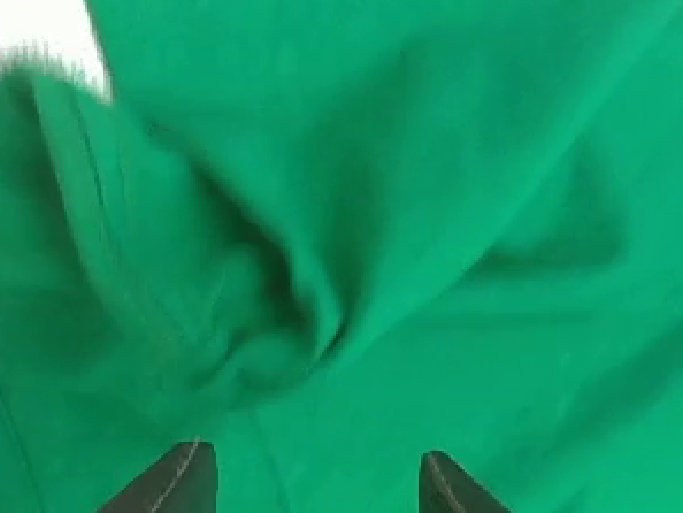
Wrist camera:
the spot at pixel [518, 1] → the spot at pixel [373, 401] length (cm): 10.6
camera-to-spot at pixel [373, 401] distance (cm): 23.3
distance from the spot at pixel [640, 217] to the spot at pixel [472, 258] (cm): 6.1
the spot at pixel [472, 258] observed depth (cm): 24.0
nearer of the spot at pixel [640, 217] and the spot at pixel [313, 169]: spot at pixel [313, 169]
